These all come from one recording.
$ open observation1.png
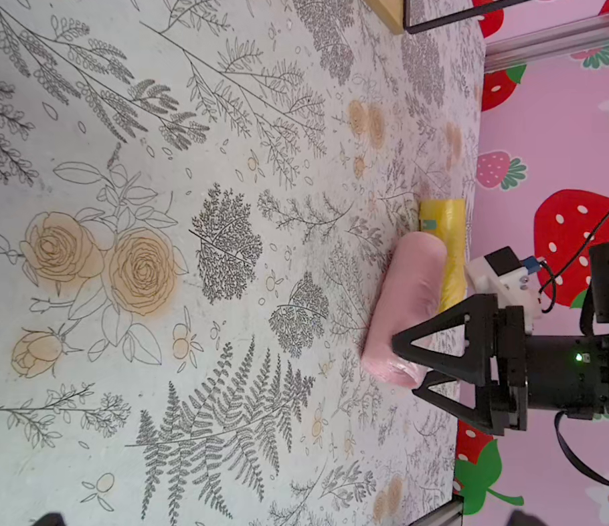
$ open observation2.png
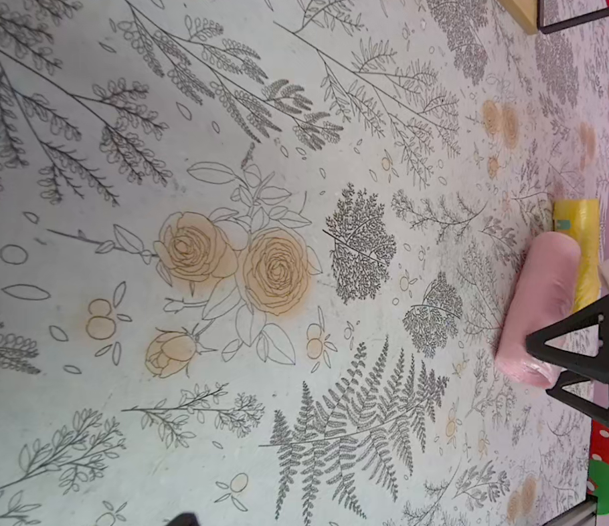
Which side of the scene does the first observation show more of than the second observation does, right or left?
Right.

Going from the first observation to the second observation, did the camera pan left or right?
Left.

